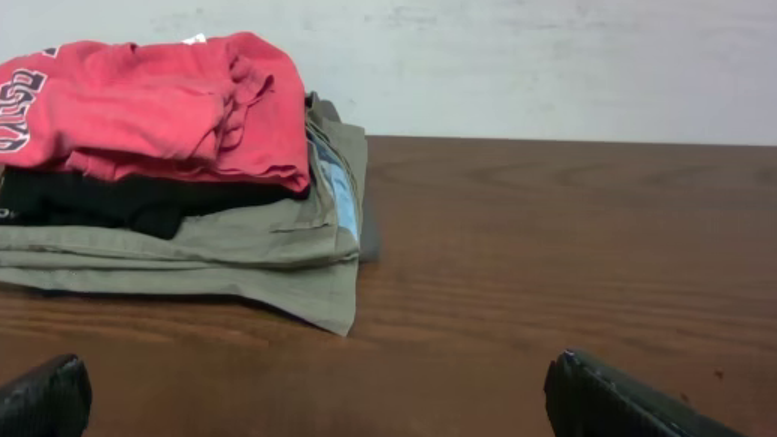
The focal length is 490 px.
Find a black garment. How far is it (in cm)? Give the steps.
Position in the image: (93, 203)
Edges: (145, 233), (148, 178)
Span in the image = sqrt((148 - 145)**2 + (233 - 178)**2) = 55 px
True span ~ 3.8 cm
Depth = focal length * true span / span in the image = 490 * 3.8 / 55 = 33.9 cm
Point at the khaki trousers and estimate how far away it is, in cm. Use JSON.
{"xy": [197, 241], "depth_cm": 33.5}
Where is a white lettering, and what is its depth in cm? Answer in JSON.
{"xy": [2, 123], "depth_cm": 33.8}
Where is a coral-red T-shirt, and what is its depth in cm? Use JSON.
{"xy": [137, 99], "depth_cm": 34.2}
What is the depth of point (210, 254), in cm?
32.7
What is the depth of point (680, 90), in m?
0.578
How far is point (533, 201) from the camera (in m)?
0.485
